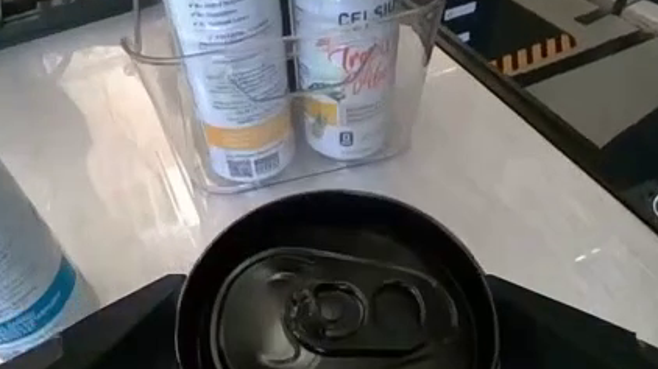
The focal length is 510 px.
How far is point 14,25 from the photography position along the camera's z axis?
447mm

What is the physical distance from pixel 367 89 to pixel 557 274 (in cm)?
14.0

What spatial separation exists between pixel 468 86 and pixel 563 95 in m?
1.453

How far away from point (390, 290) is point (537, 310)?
27 millimetres

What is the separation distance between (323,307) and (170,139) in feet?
0.940

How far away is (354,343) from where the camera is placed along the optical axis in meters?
0.093

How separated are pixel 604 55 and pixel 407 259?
2.001 meters

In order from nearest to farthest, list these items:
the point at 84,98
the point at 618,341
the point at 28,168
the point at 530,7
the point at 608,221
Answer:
1. the point at 618,341
2. the point at 608,221
3. the point at 28,168
4. the point at 84,98
5. the point at 530,7

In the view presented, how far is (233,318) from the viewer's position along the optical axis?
98 mm

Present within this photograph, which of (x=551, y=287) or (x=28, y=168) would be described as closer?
(x=551, y=287)

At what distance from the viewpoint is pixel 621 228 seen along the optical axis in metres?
0.290

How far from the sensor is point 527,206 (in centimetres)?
30.3

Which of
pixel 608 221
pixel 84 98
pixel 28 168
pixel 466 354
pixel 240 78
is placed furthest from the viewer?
pixel 84 98

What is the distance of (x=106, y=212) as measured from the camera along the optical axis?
0.310 metres

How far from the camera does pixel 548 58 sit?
182.5 centimetres

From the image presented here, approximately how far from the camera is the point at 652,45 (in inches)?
73.08

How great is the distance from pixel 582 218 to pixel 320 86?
165mm

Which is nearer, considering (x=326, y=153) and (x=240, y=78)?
(x=240, y=78)

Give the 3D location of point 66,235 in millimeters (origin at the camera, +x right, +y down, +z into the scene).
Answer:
(-163, 32, 299)

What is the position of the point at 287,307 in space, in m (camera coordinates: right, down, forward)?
(-0.008, 0.024, 0.098)

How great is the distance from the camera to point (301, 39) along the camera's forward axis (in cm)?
26.3

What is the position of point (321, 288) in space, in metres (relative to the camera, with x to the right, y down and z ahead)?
(-0.002, 0.021, 0.100)

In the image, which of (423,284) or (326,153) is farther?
(326,153)
